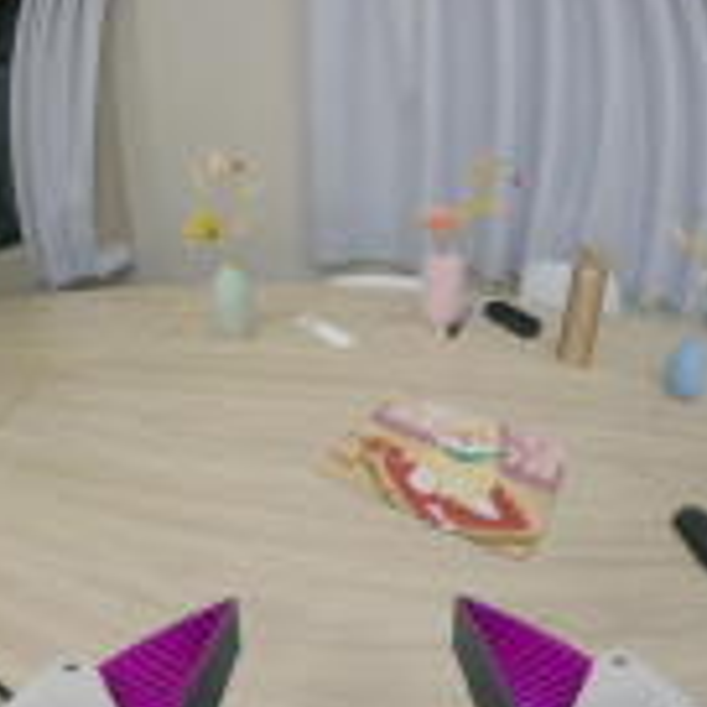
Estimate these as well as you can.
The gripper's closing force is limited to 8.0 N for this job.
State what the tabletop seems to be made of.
The tabletop seems to be made of light wood.
Please tell me the depth of the pink bottle near x=449, y=272 as seen from the camera. Use centimeters.
81.0 centimetres from the camera.
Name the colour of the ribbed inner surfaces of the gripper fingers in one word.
Purple
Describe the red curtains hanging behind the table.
The curtains are pale bluish-grey, not red.
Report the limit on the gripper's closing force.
8.0 N
From where this photo was taken, how far away is point x=496, y=397? Use centimeters.
Close to 65.2 centimetres.
